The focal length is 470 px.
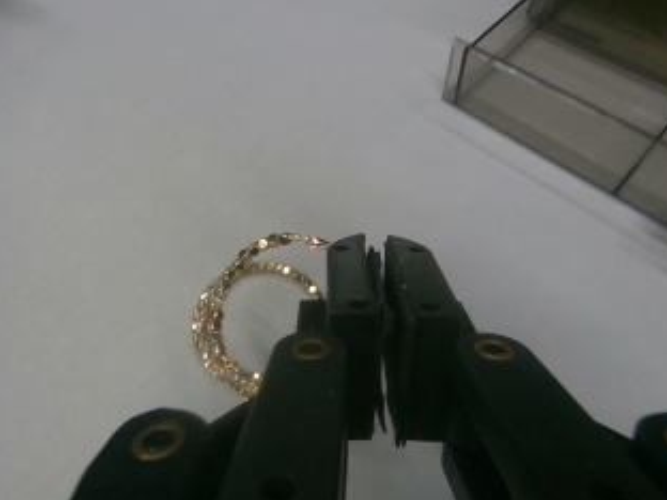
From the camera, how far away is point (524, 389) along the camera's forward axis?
6.2 centimetres

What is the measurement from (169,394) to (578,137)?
0.164 metres

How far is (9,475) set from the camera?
0.130 m

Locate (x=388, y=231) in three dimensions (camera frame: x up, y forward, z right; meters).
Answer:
(0.007, 0.170, 0.020)

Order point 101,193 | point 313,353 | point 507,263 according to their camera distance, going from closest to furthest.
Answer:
point 313,353, point 507,263, point 101,193

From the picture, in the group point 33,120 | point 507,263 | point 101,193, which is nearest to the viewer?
point 507,263

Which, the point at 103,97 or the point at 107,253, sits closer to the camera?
the point at 107,253

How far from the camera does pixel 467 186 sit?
17.9 centimetres

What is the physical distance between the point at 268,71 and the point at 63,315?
0.137 metres

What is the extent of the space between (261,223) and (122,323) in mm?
59

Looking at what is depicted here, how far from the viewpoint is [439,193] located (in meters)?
0.178

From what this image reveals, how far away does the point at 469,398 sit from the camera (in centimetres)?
6.5

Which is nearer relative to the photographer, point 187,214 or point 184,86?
point 187,214

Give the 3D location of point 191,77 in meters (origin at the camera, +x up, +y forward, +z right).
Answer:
(0.080, 0.216, -0.066)

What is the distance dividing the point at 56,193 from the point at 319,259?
110 millimetres

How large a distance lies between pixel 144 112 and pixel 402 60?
4.74 inches

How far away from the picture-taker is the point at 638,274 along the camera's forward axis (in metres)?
0.158

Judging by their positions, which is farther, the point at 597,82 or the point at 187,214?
the point at 597,82

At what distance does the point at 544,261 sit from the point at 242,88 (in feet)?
0.481

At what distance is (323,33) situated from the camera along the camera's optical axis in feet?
0.756

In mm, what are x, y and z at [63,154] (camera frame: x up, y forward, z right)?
(40, 192, -113)

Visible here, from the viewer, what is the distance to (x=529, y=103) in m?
0.174

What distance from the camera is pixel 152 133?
0.198 meters
